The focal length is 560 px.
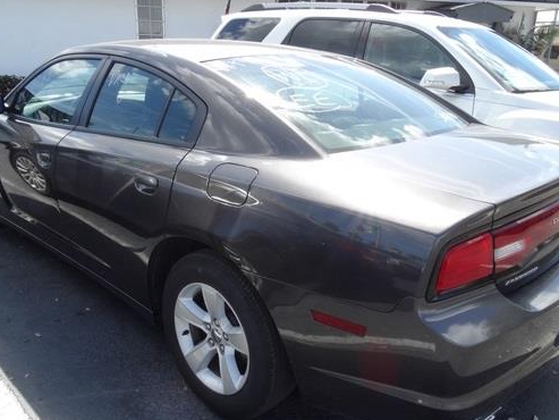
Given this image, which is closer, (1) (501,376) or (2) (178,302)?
(1) (501,376)

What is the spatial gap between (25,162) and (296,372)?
2379 millimetres

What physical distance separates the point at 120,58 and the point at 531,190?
7.30 ft

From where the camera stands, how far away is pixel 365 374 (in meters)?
1.92

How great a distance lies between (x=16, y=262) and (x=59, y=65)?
1.50 m

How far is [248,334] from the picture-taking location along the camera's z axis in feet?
7.24

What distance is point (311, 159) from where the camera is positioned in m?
2.20

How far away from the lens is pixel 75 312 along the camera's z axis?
3449 millimetres

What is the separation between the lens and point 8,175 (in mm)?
3788

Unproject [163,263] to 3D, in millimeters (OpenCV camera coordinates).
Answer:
(-554, 258, 2664)

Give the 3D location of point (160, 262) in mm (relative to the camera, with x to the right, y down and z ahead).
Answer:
(-569, 252, 2654)

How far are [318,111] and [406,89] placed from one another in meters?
0.90

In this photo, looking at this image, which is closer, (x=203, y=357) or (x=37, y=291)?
(x=203, y=357)

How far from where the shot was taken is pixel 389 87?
3.14m

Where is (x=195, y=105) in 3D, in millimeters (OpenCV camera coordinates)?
(-390, -487, 2588)

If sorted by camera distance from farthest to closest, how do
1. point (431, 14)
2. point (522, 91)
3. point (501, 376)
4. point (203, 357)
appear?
point (431, 14), point (522, 91), point (203, 357), point (501, 376)

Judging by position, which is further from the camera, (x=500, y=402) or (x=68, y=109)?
(x=68, y=109)

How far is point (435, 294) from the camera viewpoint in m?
1.79

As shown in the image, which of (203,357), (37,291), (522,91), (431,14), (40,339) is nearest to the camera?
(203,357)

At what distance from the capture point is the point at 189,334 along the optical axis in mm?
2581

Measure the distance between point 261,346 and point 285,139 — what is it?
2.75 feet

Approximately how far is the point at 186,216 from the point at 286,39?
3783 millimetres

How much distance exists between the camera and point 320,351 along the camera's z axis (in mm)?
2003
